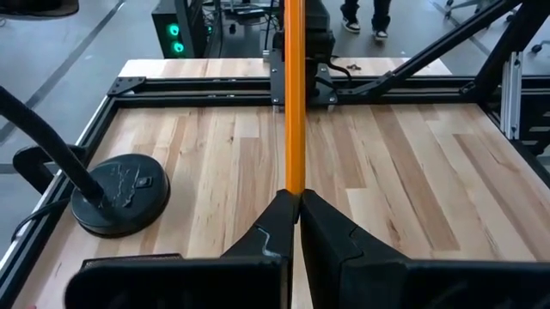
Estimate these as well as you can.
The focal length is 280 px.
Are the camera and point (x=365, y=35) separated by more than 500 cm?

no

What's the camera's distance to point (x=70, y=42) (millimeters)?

Looks like 2558 mm.

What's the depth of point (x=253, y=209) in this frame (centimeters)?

It's about 39.6 cm away.

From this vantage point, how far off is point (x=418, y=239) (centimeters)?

Estimated at 36.9 cm.

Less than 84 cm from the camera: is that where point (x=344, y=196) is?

yes

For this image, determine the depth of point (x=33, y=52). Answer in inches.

95.2 in from the camera.

